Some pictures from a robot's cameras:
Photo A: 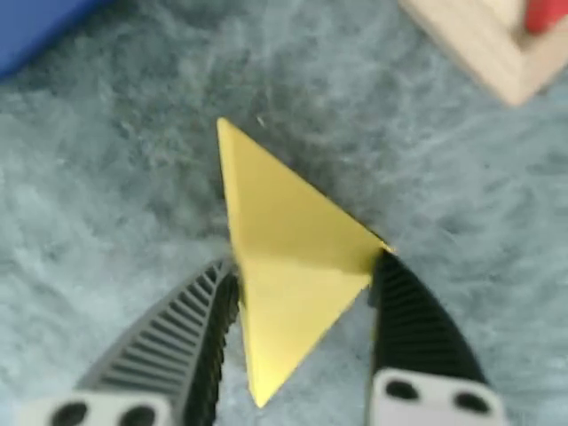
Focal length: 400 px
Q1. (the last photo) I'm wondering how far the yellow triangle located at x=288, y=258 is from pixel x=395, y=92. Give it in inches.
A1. 2.1 inches

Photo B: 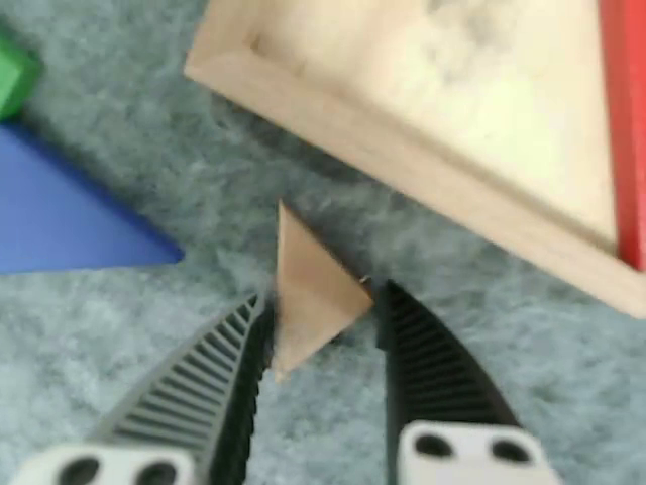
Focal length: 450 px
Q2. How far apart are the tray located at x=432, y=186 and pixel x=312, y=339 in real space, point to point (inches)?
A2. 1.9 inches

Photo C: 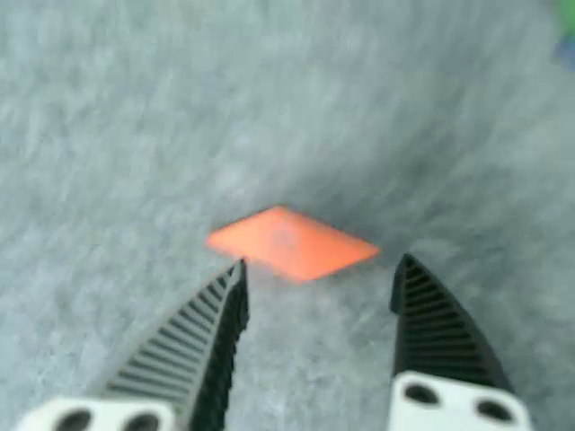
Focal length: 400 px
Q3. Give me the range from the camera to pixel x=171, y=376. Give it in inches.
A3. 3.2 inches

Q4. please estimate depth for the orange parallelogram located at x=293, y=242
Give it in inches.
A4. 6.9 inches

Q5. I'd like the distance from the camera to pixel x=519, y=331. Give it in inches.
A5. 6.9 inches

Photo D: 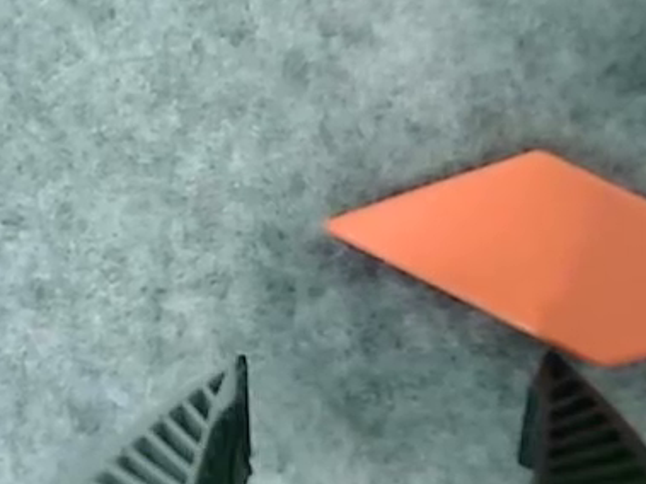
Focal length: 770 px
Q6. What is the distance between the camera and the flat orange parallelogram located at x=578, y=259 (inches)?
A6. 4.6 inches

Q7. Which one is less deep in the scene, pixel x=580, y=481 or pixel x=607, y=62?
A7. pixel x=580, y=481

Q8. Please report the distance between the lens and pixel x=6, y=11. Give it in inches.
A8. 5.1 inches

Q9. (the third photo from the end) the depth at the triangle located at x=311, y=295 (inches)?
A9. 4.5 inches

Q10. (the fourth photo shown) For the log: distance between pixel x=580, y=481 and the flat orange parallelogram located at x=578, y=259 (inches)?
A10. 1.5 inches

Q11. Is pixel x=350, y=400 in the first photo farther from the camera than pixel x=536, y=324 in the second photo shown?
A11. yes

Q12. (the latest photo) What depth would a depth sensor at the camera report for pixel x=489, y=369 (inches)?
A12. 4.9 inches

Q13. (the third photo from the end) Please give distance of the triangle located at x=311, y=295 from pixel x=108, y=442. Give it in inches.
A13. 2.1 inches

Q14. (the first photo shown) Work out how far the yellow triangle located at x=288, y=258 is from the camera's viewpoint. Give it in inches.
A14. 4.6 inches

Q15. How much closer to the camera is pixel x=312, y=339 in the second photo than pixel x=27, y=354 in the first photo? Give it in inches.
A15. 0.8 inches

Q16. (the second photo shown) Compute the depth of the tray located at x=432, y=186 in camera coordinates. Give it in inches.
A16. 4.0 inches

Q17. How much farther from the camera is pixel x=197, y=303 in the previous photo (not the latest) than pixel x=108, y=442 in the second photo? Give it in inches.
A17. 1.0 inches

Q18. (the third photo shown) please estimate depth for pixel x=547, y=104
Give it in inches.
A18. 7.0 inches

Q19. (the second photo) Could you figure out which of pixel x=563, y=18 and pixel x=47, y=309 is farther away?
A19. pixel x=47, y=309

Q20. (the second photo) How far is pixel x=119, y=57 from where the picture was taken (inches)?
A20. 4.0 inches

